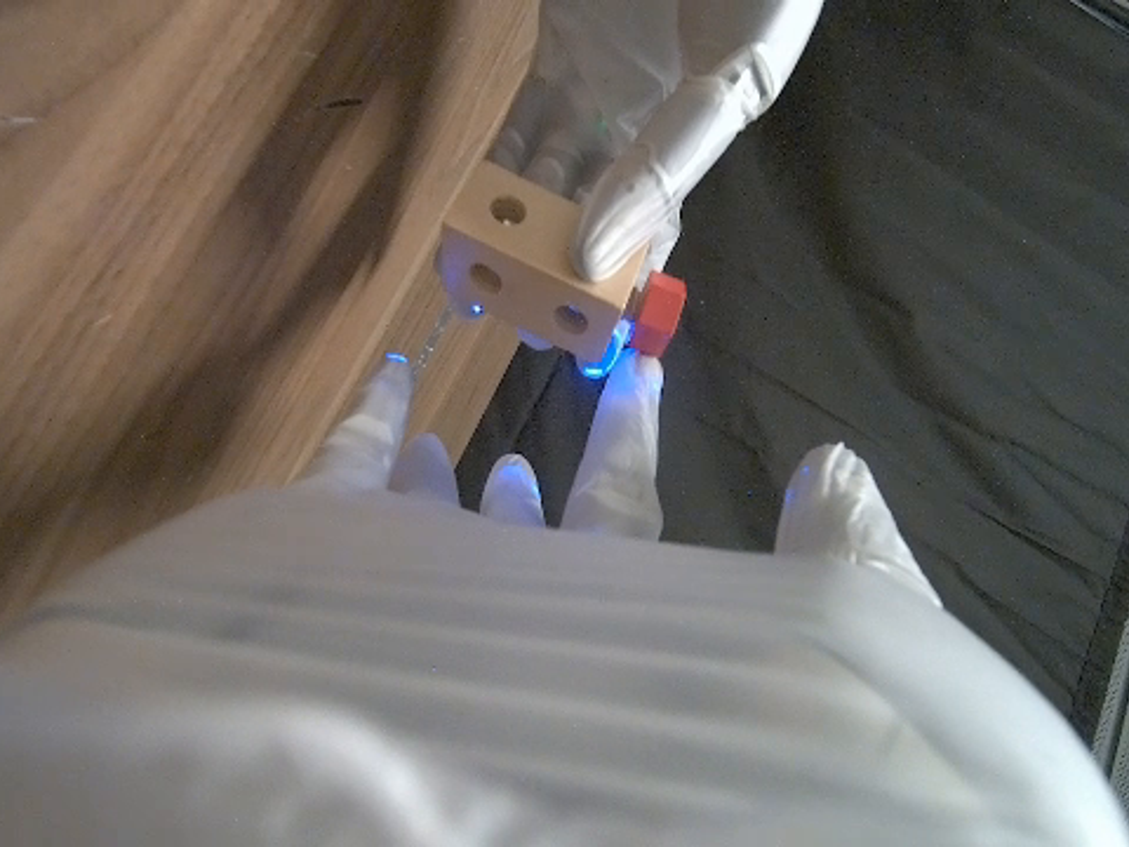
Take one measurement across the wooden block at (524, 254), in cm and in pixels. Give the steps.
Physical size ≈ 5.6 cm
Endpoints: (446, 216), (627, 305)
Apparent size = √((627 − 446)² + (305 − 216)²) = 202 px
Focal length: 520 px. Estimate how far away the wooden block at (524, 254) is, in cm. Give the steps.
Depth = focal length × physical size / apparent size = 520 × 5.6 / 202 = 14.4 cm
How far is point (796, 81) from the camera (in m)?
0.733
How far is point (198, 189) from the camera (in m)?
0.165
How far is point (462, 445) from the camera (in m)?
0.613
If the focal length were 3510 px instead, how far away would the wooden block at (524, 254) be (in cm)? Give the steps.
Depth = focal length × physical size / apparent size = 3510 × 5.6 / 202 = 97.3 cm
